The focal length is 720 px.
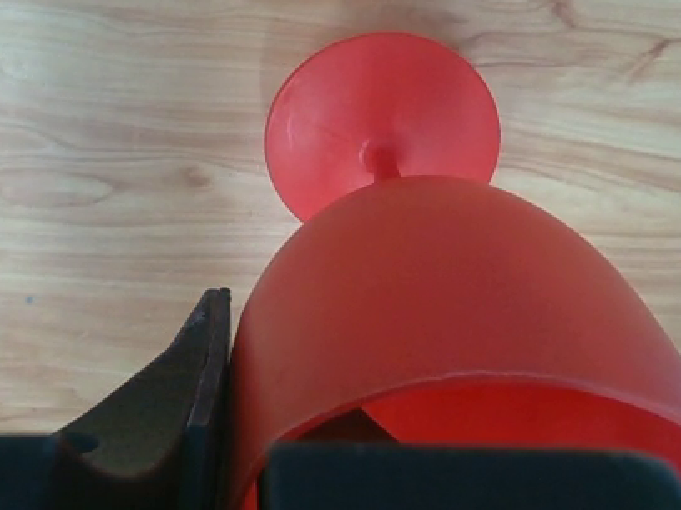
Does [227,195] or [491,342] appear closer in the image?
[491,342]

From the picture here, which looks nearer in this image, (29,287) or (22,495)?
(22,495)

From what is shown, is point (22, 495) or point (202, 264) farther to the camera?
point (202, 264)

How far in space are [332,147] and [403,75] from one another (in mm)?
30

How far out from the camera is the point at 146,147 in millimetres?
254

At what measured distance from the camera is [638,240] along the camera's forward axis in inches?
11.45

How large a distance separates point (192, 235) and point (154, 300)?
0.111ft

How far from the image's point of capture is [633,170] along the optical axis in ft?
0.905

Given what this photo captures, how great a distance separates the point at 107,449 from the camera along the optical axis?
6.9cm

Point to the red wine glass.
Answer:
(446,300)

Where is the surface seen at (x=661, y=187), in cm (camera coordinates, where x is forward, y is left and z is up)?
(28.0, -12.1, 2.6)

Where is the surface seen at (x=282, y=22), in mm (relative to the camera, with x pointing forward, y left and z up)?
(238, 20, 79)

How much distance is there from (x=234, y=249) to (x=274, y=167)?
0.061 metres

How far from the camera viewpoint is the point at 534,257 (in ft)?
0.333

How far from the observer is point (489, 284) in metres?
0.094

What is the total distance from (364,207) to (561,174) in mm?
176

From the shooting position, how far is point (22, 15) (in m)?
0.228

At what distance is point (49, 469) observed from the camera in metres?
0.034
